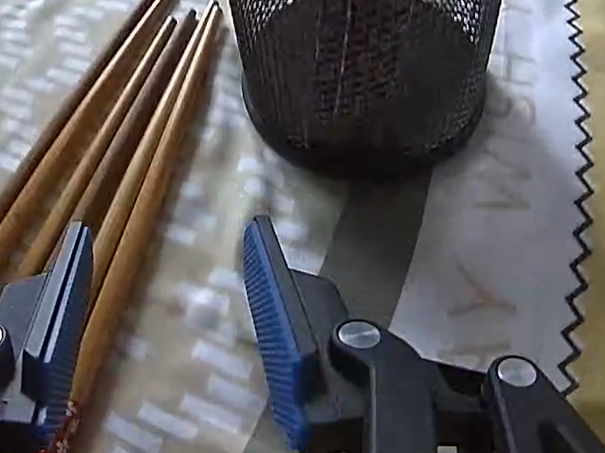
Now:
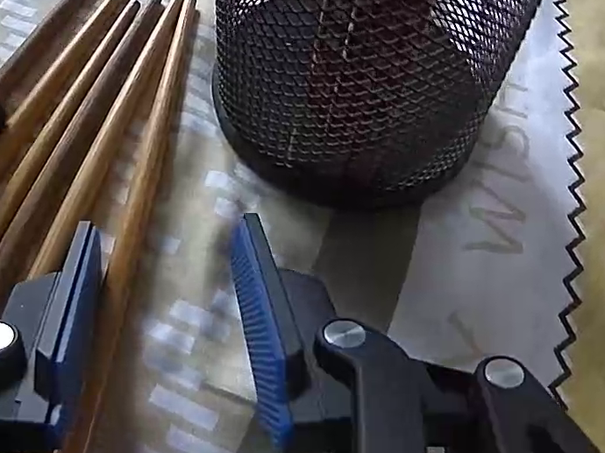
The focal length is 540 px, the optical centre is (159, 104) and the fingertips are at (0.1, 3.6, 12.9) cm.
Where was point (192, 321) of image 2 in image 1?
[228, 285]
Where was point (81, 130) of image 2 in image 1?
[130, 132]
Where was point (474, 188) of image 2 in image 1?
[482, 155]
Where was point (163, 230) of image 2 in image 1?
[203, 210]
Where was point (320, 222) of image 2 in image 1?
[339, 194]
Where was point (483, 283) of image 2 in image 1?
[492, 239]
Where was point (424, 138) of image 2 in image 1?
[425, 108]
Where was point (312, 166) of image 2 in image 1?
[328, 144]
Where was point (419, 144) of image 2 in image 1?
[421, 114]
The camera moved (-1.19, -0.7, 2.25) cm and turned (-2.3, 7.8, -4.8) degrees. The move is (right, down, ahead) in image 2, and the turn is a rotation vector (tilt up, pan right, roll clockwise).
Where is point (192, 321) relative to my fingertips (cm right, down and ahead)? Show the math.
Match in image 1: (228, 285)
Lens distortion: large, but it has little effect on this depth
Corrected for the turn = (228, 285) rotated by (2.3, -7.8, 4.8) degrees = (140, 262)
Shift in y = 262 - 321 = -59 px
Pixels from centre = 262 - 104 = 158 px
Depth = (focal length * move down - pixels from centre * move ahead) / shift = (540 * (-0.7) - 158 * 2.25) / (-59) = (-378 - 355.5) / (-59) = -733.5 / (-59) = 12.4 cm
Right of the camera: about 0.8 cm
Down from the camera: about 5.3 cm
Offset = (right, down, depth) - fingertips = (0.8, 5.3, 12.4) - (0.1, 3.6, 12.9) = (0.7, 1.7, -0.5) cm
Would the fingertips close on that exact spot? maybe
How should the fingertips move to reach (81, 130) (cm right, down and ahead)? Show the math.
Match in image 1: (130, 132)
Lens distortion: small
Corrected for the turn = (130, 132) rotated by (2.3, -7.8, 4.8) degrees = (54, 105)
Shift in x = 54 - 81 = -27 px
Pixels from centre = 54 - 159 = -105 px
Depth = (focal length * move right - pixels from centre * move ahead) / shift = (540 * (-1.19) - (-105) * 2.25) / (-27) = (-642.6 - (-236.25)) / (-27) = -406.35 / (-27) = 15.1 cm
Right of the camera = (x - centre x) * depth / focal length = (81 - 159) * 15.1 / 540 = -2.2 cm
Down from the camera = (y - centre y) * depth / focal length = (130 - 104) * 15.1 / 540 = 0.7 cm
Offset = (right, down, depth) - fingertips = (-2.2, 0.7, 15.1) - (0.1, 3.6, 12.9) = (-2.3, -2.9, 2.2) cm
Would the fingertips close on that exact spot? no
